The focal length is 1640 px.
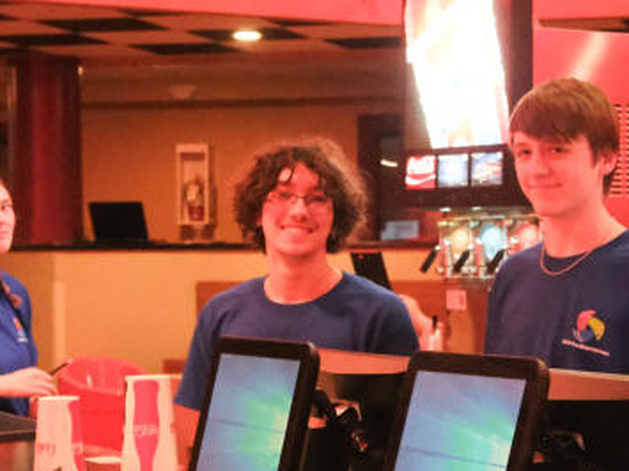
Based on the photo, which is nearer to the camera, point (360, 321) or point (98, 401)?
point (360, 321)

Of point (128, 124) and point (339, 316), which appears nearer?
point (339, 316)

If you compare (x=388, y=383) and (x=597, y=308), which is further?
(x=597, y=308)

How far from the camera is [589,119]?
3.46 metres

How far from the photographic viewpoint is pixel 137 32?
11024 mm

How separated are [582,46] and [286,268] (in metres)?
1.78

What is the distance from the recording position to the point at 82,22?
1048cm

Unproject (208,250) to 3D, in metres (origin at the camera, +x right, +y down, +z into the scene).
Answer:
(-0.66, 0.10, 10.39)

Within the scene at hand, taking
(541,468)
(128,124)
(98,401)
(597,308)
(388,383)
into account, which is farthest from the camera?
(128,124)

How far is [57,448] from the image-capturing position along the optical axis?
11.0ft

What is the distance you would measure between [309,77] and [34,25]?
430 cm

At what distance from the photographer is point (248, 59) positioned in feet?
44.3

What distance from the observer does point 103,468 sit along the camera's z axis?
11.9 ft

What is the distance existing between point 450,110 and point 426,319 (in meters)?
0.78

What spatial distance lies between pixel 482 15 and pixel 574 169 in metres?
1.65

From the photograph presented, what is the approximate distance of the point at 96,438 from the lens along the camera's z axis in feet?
15.7

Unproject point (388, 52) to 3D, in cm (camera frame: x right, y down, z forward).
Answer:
(56, -137, 1239)

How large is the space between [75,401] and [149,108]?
474 inches

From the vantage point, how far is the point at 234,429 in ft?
8.13

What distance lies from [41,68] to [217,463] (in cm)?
974

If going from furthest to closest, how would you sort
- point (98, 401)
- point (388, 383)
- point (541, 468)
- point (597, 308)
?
point (98, 401) > point (597, 308) > point (388, 383) > point (541, 468)

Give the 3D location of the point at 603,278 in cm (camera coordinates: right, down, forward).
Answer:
(60, 9, 336)

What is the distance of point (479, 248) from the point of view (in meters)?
5.18
